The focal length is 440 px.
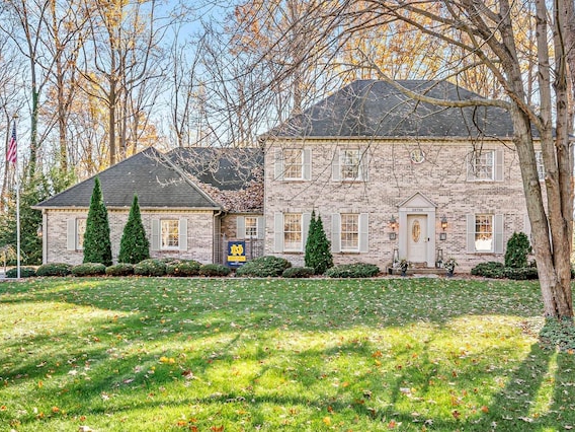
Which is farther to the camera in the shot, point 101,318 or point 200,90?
point 101,318

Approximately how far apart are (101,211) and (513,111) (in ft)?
50.6

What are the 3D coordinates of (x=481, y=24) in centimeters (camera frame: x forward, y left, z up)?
(722, -322, 317)

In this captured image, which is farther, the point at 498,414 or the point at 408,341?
the point at 408,341

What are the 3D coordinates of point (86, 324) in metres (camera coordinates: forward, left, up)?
(8.00, 3.59, -1.93)

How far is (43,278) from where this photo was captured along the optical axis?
15.6m

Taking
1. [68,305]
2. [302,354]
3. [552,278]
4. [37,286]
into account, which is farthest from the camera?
[37,286]

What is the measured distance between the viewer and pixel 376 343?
21.8 feet

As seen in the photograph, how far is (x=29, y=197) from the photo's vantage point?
21.4 m

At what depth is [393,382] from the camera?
16.3ft

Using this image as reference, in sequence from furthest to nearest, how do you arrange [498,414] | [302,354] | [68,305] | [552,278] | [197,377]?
[68,305]
[552,278]
[302,354]
[197,377]
[498,414]

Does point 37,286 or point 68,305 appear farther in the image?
point 37,286

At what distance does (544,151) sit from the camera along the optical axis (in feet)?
26.2

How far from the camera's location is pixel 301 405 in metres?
4.37

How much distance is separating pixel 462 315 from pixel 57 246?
54.6ft

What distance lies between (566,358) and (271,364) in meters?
3.94

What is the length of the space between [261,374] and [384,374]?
4.80 feet

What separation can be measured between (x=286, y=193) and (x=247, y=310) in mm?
8953

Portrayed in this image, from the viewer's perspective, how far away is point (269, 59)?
19.1ft

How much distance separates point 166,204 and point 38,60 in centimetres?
1410

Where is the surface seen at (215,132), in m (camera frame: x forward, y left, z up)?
(5.71, 0.93, 1.07)

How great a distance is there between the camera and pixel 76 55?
1007 inches

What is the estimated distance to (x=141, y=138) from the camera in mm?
31272
